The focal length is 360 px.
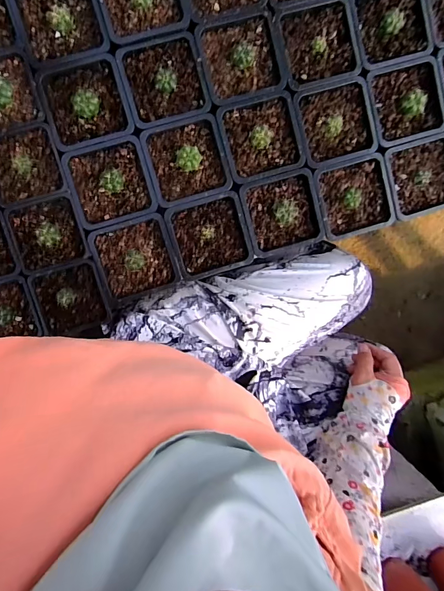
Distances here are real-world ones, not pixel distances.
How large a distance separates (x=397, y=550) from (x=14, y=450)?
74.6 cm

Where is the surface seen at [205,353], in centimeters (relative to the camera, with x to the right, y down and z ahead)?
(-2.5, 7.0, 46.7)

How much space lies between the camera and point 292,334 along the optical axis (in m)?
0.528

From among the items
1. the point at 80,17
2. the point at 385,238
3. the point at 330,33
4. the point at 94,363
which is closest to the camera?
the point at 94,363

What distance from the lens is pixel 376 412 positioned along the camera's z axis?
56.2 centimetres

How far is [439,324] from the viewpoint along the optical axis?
1.078 meters

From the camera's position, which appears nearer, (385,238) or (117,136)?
(117,136)

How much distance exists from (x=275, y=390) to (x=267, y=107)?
1.335 feet

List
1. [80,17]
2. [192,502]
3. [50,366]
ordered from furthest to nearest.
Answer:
[80,17] → [50,366] → [192,502]

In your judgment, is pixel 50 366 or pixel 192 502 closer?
pixel 192 502

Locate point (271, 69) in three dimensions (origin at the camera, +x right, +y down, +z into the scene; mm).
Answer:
(61, -288, 424)

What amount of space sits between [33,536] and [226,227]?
377 mm

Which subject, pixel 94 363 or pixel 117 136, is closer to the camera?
pixel 94 363

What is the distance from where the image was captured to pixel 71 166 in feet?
1.337

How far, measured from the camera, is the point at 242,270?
54.9cm

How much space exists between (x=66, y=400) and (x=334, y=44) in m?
0.504

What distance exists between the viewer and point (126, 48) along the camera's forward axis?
0.383 m

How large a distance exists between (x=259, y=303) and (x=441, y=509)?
51.2 cm

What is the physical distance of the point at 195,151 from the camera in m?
0.418

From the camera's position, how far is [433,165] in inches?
19.52

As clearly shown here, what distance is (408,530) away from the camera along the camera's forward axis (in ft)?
2.261

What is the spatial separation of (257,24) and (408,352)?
932mm

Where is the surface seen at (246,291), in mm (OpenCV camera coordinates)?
(31, -10, 509)
